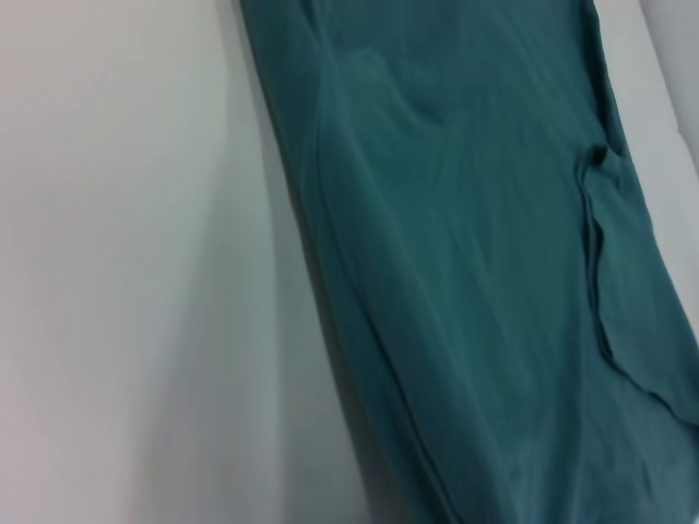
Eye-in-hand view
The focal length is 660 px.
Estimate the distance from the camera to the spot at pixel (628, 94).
About 70.5 cm from the camera.
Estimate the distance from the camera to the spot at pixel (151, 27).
About 22.5 cm from the camera.
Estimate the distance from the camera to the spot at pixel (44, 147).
About 18.3 cm from the camera.
